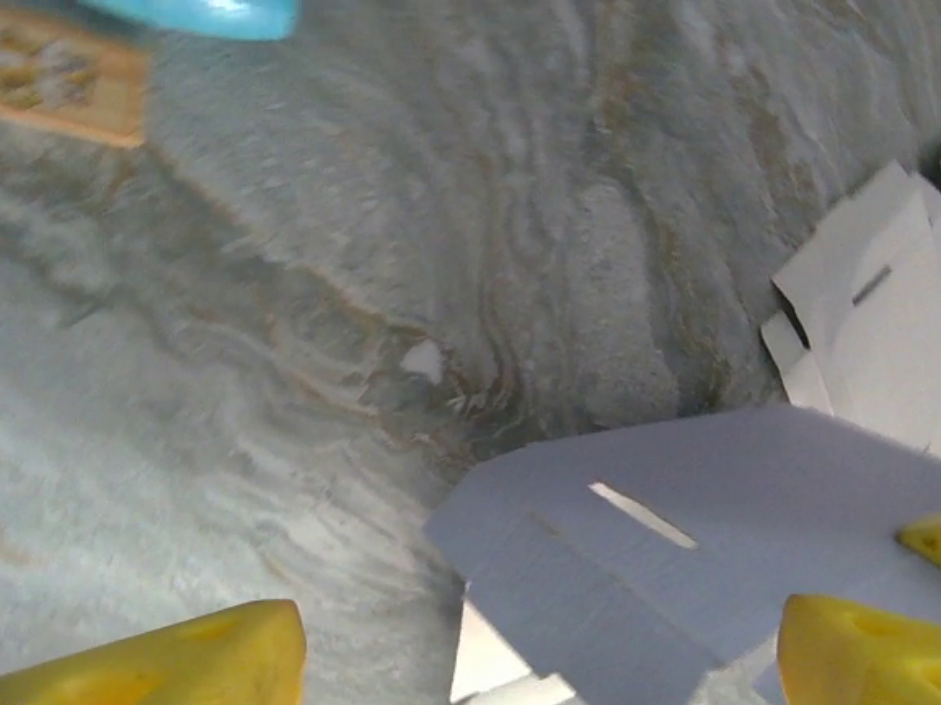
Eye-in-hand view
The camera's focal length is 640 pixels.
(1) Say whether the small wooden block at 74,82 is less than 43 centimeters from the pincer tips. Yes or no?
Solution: Yes.
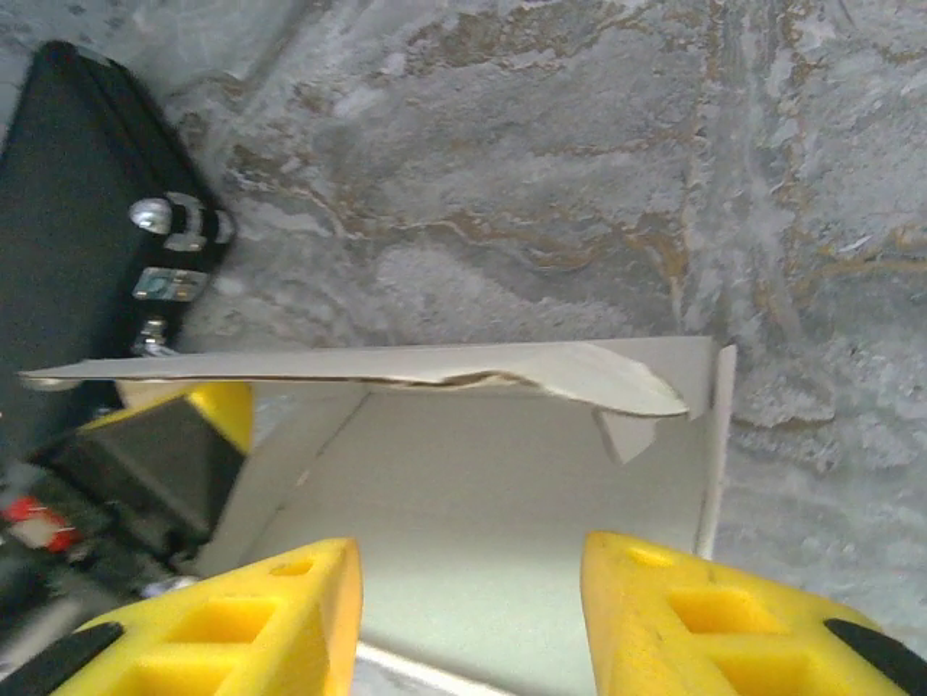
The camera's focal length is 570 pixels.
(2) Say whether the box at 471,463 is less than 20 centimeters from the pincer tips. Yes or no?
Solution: Yes.
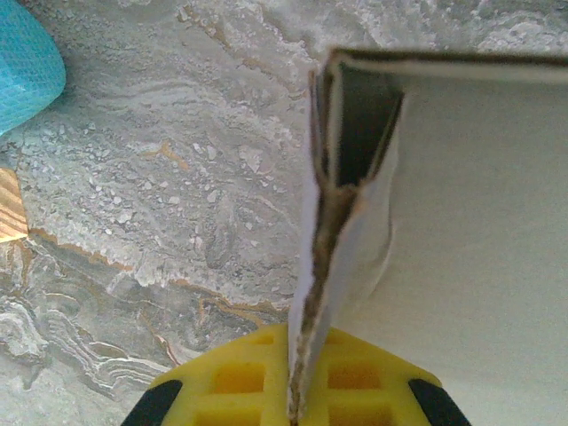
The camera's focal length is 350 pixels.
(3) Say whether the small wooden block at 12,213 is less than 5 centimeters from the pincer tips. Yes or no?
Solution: No.
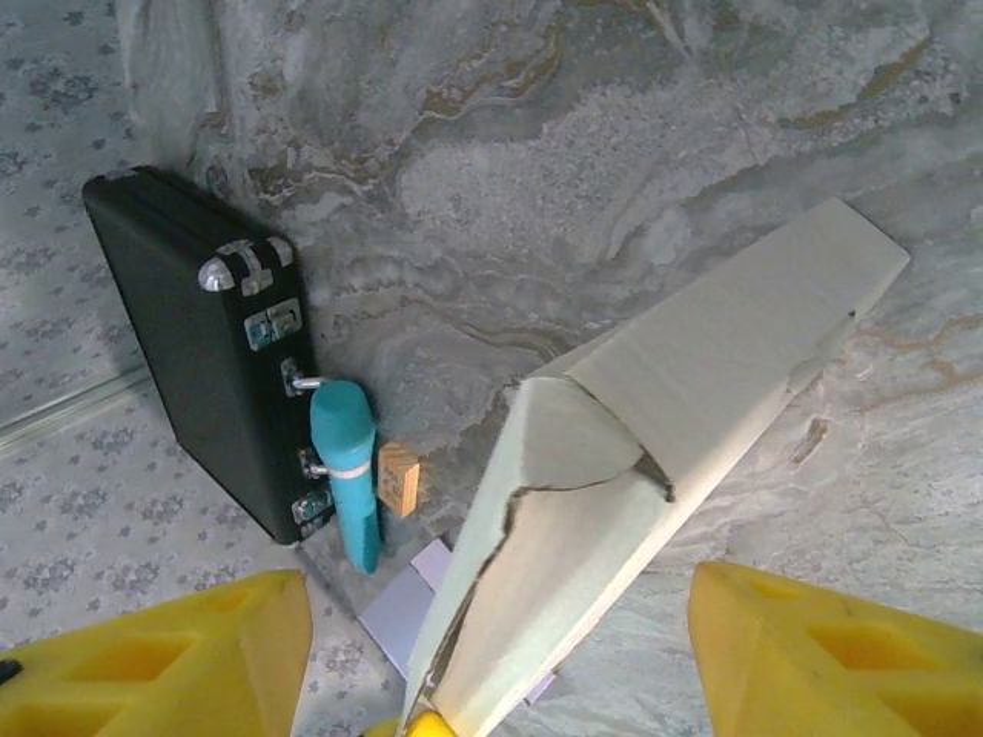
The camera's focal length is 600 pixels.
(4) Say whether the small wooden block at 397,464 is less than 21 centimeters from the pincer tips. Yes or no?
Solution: No.
